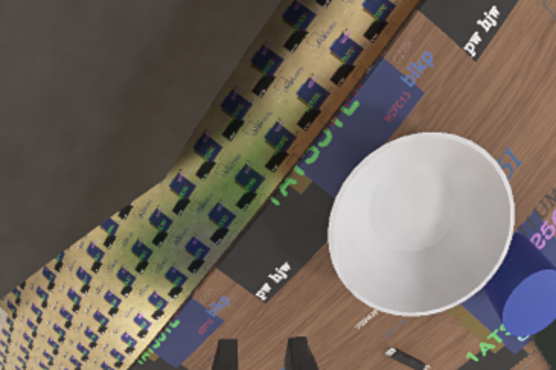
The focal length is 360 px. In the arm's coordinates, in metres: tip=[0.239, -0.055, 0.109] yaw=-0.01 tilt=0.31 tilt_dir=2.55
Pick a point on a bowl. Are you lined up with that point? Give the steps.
Bowl: pixel (421, 224)
Going straight down, the gripper lands at: (301, 196)
Error right in the image ≈ 0.092 m
Error up in the image ≈ -0.012 m
Image right, in the arm's axes = (cos(yaw), sin(yaw)) = (cos(-0.01), sin(-0.01)) = (1.000, -0.010)
Image up, in the arm's axes = (-sin(yaw), cos(yaw)) = (0.010, 1.000)
Move = error right × image right + error up × image up = 0.092 × (1.000, -0.010) + (-0.012) × (0.010, 1.000) = (0.092, -0.013) m
Goal = tip + move = (0.239, -0.055) + (0.092, -0.013) = (0.331, -0.068) m
Length of the move = √(0.092² + (-0.013)²) = 0.093 m
Lined up (within 0.02 m)? 0.093 ≥ 0.02, so no
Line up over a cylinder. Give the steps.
Cylinder: pixel (526, 288)
Going straight down, the gripper lands at: (301, 196)
Error right in the image ≈ 0.164 m
Error up in the image ≈ -0.028 m
Image right, in the arm's axes = (cos(yaw), sin(yaw)) = (cos(-0.01), sin(-0.01)) = (1.000, -0.010)
Image up, in the arm's axes = (-sin(yaw), cos(yaw)) = (0.010, 1.000)
Move = error right × image right + error up × image up = 0.164 × (1.000, -0.010) + (-0.028) × (0.010, 1.000) = (0.164, -0.030) m
Goal = tip + move = (0.239, -0.055) + (0.164, -0.030) = (0.403, -0.085) m
Length of the move = √(0.164² + (-0.030)²) = 0.167 m
Lined up before moving (within 0.02 m)? 0.167 ≥ 0.02, so no
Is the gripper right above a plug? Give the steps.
Plug: pixel (406, 358)
Going straight down, the gripper lands at: (301, 196)
Error right in the image ≈ 0.110 m
Error up in the image ≈ -0.141 m
Image right, in the arm's axes = (cos(yaw), sin(yaw)) = (cos(-0.01), sin(-0.01)) = (1.000, -0.010)
Image up, in the arm's axes = (-sin(yaw), cos(yaw)) = (0.010, 1.000)
Move = error right × image right + error up × image up = 0.110 × (1.000, -0.010) + (-0.141) × (0.010, 1.000) = (0.109, -0.142) m
Goal = tip + move = (0.239, -0.055) + (0.109, -0.142) = (0.348, -0.197) m
Length of the move = √(0.109² + (-0.142)²) = 0.179 m
Lined up (within 0.02 m)? 0.179 ≥ 0.02, so no
